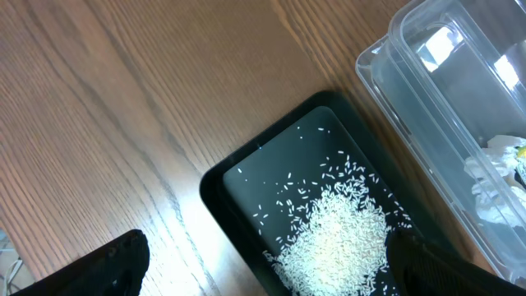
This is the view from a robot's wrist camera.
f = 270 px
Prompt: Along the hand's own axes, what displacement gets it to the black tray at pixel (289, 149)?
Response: Right: 30 millimeters, then down: 70 millimeters, then forward: 218 millimeters

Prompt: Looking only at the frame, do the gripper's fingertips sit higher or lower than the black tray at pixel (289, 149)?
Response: Lower

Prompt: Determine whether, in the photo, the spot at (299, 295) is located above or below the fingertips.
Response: Below

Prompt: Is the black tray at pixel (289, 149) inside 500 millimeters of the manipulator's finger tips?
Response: Yes

